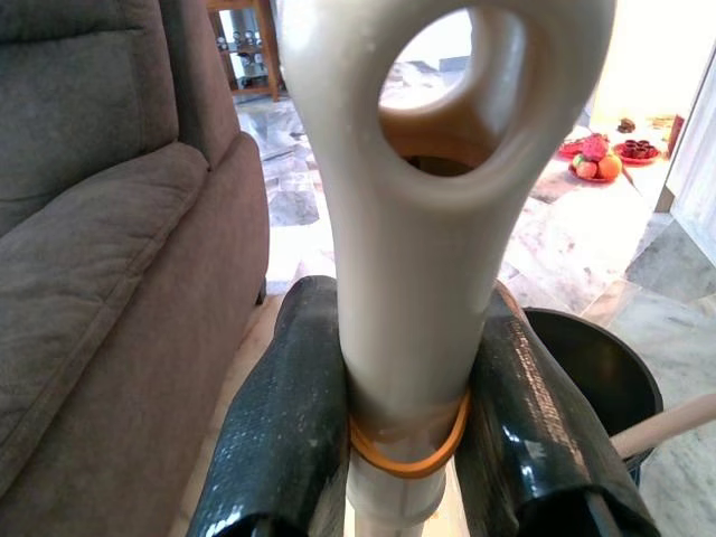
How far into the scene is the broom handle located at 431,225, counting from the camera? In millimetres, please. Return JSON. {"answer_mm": 65}
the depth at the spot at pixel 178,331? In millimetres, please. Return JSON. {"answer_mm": 659}
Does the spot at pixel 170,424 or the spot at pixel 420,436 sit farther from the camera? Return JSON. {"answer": "spot at pixel 170,424"}
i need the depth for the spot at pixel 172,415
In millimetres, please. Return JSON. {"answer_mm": 646}
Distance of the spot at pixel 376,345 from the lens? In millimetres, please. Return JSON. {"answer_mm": 61}
